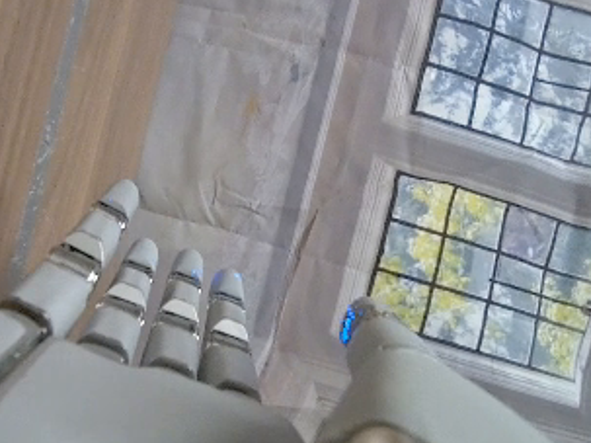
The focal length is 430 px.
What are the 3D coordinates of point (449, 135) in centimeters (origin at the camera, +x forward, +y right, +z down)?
(55.1, 16.5, -8.6)

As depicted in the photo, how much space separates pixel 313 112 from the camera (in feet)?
1.712

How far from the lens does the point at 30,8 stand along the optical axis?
7.00 inches

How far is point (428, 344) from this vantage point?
0.518m

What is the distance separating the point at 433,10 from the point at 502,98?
121 mm

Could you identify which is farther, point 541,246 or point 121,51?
point 541,246

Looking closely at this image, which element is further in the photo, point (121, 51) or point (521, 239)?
point (521, 239)

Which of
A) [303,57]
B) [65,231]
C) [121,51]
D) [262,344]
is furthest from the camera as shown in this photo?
[303,57]

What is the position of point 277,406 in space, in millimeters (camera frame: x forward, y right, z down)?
(471, -21, 190)

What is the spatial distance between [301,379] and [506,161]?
0.326 metres

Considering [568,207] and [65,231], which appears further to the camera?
[568,207]

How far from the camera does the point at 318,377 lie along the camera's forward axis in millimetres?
485

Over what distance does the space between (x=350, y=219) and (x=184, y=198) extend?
0.615 feet

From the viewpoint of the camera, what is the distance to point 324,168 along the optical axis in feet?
1.690

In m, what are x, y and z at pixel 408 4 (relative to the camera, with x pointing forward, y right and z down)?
(0.560, 0.120, -0.225)

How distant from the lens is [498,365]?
53.6 centimetres

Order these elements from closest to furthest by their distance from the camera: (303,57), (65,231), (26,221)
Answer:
(26,221) < (65,231) < (303,57)

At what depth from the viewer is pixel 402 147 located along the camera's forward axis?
537mm

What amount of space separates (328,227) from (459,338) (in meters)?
0.185

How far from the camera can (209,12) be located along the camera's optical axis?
51.9cm

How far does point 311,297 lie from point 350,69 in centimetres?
24.4

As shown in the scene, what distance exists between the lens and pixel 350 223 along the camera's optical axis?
0.512 m
